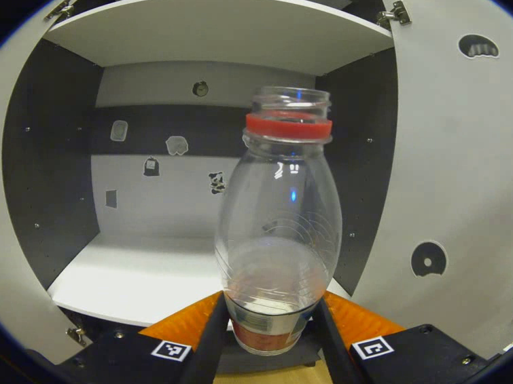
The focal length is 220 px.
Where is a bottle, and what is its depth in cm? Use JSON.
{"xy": [279, 224], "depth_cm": 7.5}
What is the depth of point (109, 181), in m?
0.376
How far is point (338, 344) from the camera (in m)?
0.071
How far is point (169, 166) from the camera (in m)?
0.410
